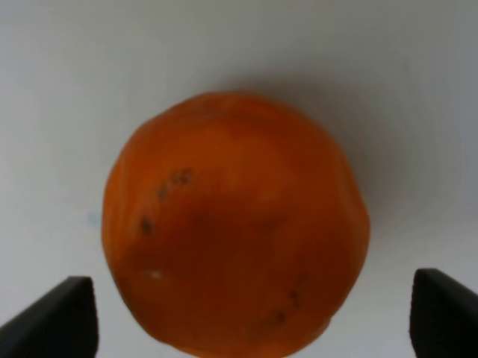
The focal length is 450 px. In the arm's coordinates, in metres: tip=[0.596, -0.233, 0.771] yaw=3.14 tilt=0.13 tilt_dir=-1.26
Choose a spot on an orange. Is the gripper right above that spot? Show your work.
Orange: at (236, 224)
Where the gripper would land: (255, 297)
Error right in the image ≈ -0.004 m
Error up in the image ≈ 0.023 m
Image right, in the arm's axes = (cos(yaw), sin(yaw)) = (cos(3.14), sin(3.14)) = (-1.000, 0.002)
Image up, in the arm's axes = (-sin(yaw), cos(yaw)) = (-0.002, -1.000)
Move = error right × image right + error up × image up = -0.004 × (-1.000, 0.002) + 0.023 × (-0.002, -1.000) = (0.004, -0.023) m
Goal = tip + move = (0.596, -0.233) + (0.004, -0.023) = (0.600, -0.256) m
Length of the move = √(0.004² + (-0.023)²) = 0.023 m
Lined up (within 0.02 m)? 0.023 ≥ 0.02, so no
